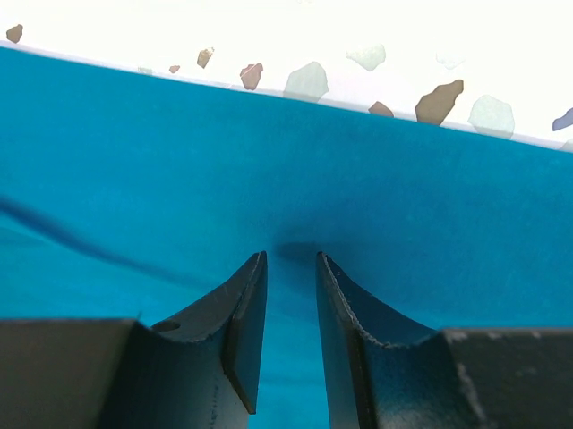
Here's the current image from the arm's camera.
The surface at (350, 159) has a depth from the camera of 5.6 inches.
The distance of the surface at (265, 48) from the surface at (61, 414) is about 5.3 inches.
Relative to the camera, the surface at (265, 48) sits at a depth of 5.3 inches.
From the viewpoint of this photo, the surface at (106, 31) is 5.8 inches away.
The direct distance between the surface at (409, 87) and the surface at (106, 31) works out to 5.0 inches.
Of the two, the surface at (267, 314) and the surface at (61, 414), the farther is the surface at (267, 314).
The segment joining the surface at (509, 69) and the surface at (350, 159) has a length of 2.5 inches.
